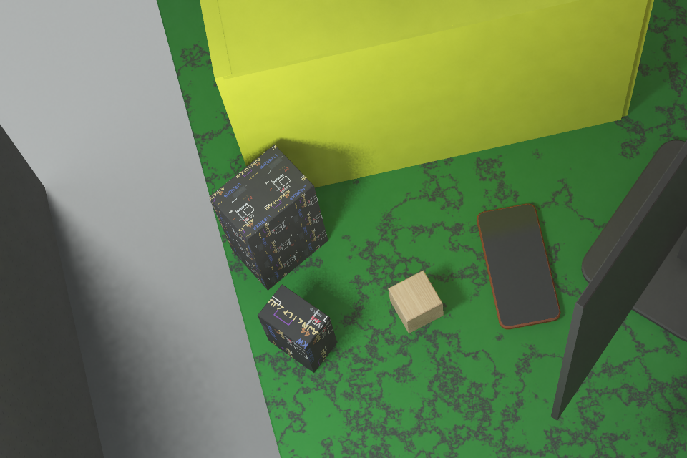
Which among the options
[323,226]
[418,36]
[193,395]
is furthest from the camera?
[193,395]

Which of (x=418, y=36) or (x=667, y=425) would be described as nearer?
(x=418, y=36)

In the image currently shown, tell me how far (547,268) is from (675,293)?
0.491 ft

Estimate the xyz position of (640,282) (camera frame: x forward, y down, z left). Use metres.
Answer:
(1.409, 0.055, -0.305)

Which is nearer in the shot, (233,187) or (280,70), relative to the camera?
(280,70)

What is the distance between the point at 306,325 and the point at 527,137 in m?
0.38

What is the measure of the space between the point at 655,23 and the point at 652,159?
0.20m

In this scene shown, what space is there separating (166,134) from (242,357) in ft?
1.49

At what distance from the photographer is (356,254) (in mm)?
1660

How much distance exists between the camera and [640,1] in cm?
144.0

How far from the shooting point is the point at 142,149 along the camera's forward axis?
249.1cm

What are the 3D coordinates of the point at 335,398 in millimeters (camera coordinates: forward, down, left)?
(1594, 197, 9)

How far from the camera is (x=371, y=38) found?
1418 millimetres

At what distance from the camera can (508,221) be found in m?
1.65

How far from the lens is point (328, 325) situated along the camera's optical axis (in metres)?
1.54

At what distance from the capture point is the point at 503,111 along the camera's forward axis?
1.61 metres

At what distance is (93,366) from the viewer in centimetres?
234.1
